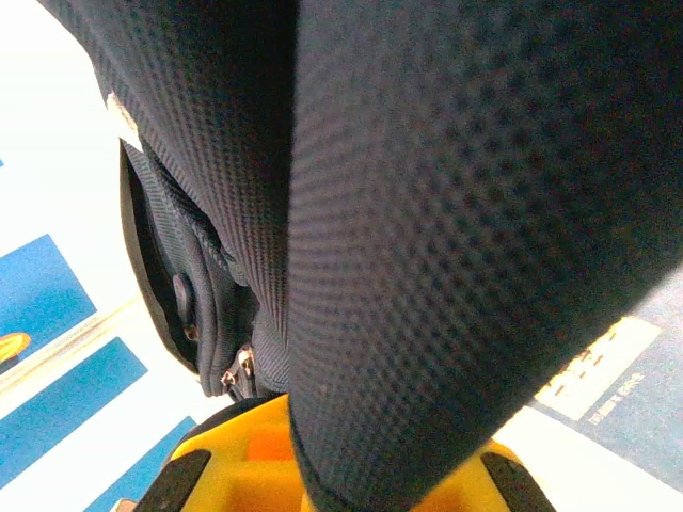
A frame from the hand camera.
1. Ranking point [534, 453] and point [46, 275] by distance from the camera, which comes out farther?
That's point [46, 275].
